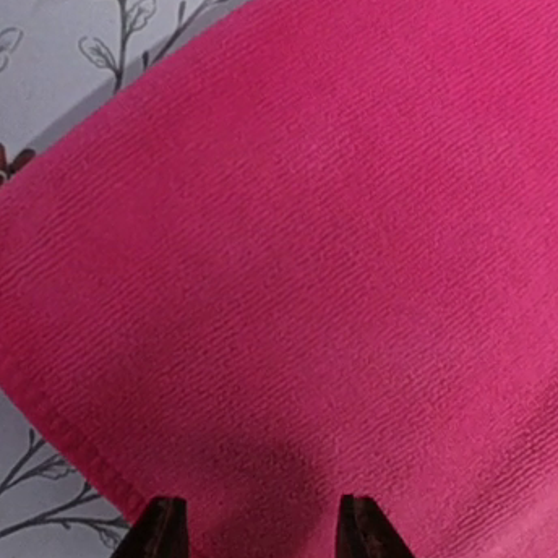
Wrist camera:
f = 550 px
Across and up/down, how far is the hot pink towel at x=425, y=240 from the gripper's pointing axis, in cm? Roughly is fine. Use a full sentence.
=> Aligning the claw with the hot pink towel at x=425, y=240 in the gripper's own frame takes 3 cm to the right and 4 cm up.
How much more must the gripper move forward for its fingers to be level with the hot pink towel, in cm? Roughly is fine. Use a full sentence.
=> The approach depth from the fingertips to the hot pink towel is about 3 cm.
